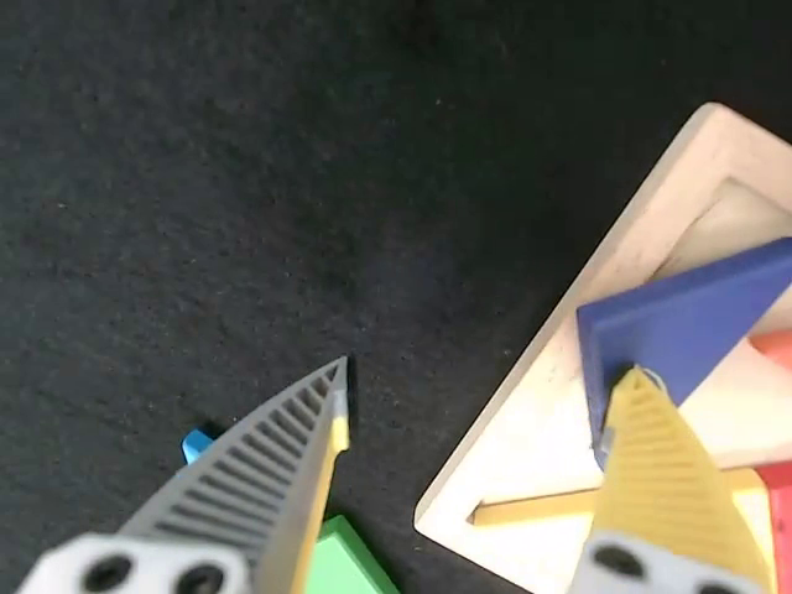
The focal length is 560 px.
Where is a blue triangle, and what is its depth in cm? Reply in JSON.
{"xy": [694, 328], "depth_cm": 11.1}
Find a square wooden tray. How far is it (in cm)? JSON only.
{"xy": [557, 434], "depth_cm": 13.0}
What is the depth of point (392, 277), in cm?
12.3
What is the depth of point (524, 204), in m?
0.114
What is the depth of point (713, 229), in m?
0.108
